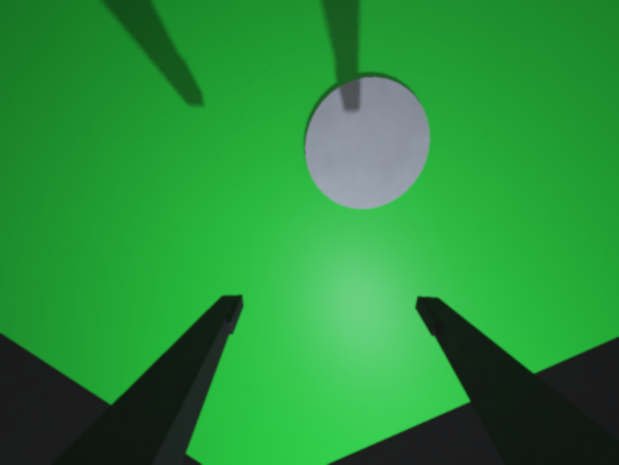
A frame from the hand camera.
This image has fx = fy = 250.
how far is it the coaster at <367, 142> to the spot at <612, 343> 229.7cm
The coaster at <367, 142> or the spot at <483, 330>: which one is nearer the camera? the coaster at <367, 142>
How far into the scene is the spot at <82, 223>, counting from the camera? 21.4cm
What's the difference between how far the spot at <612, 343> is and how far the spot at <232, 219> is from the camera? 125.3cm
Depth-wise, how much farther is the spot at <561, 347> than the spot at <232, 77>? 9.3cm
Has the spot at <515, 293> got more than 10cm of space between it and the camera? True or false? true
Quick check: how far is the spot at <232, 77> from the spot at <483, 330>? 33.0cm
